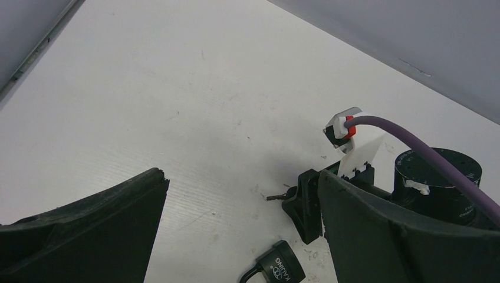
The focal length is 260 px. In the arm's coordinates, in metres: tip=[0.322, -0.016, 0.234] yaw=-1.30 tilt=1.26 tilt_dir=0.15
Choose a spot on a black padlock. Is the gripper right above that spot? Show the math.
Black padlock: at (276, 270)
Spot straight below the gripper: (190, 211)
Gap right in the picture ≈ 0.115 m
Gap up in the picture ≈ -0.075 m
Picture right, in the arm's axes = (cos(yaw), sin(yaw)) = (cos(-1.30), sin(-1.30)) = (0.267, -0.964)
Picture up, in the arm's axes = (-sin(yaw), cos(yaw)) = (0.964, 0.267)
Move = gap right * picture right + gap up * picture up = 0.115 * (0.267, -0.964) + (-0.075) * (0.964, 0.267) = (-0.042, -0.131) m
Target = tip + move = (0.322, -0.016) + (-0.042, -0.131) = (0.280, -0.147) m
Length of the move = sqrt((-0.042)^2 + (-0.131)^2) = 0.138 m
Lined up (within 0.02 m)? 0.138 >= 0.02, so no
